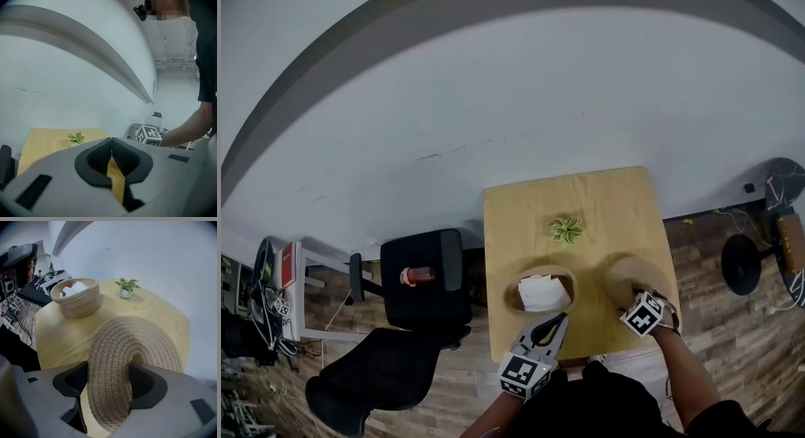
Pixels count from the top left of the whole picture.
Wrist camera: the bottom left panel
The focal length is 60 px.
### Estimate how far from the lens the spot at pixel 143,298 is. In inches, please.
10.5 in

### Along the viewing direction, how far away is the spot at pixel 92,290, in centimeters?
15.1 cm

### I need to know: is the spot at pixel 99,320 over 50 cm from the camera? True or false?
False

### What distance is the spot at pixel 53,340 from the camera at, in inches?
6.0 in

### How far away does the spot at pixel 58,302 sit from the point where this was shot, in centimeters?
13.3 cm

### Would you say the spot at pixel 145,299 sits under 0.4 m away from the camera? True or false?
True

